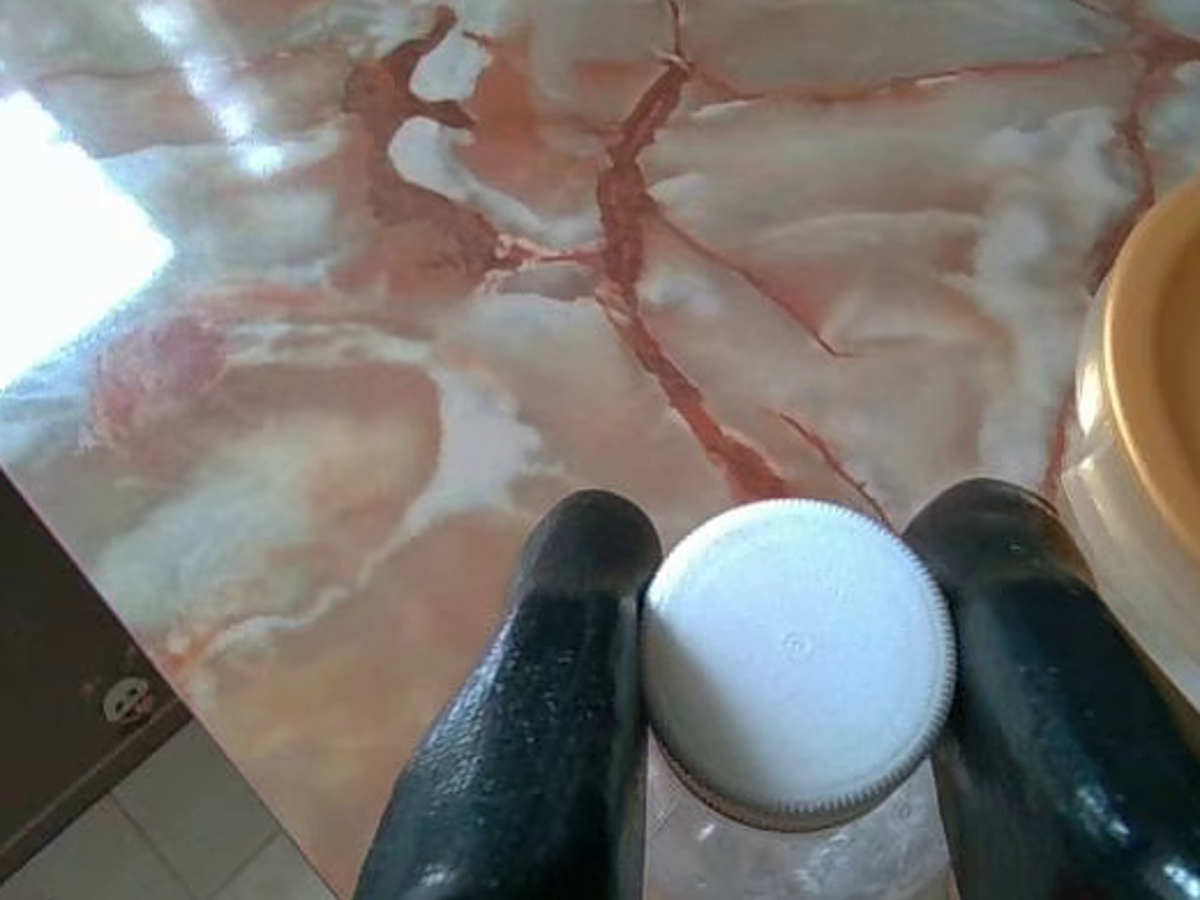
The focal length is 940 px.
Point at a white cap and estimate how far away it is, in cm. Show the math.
Location: (801, 658)
Opposite edges: (798, 501), (798, 829)
Size in the image = 829 − 501 = 328 px
Actual size ≈ 2.9 cm
Distance from the camera = focal length × actual size / size in the image = 940 × 2.9 / 328 = 8.3 cm
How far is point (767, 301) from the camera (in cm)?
26.2
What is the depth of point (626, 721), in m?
0.07
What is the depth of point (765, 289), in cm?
26.4
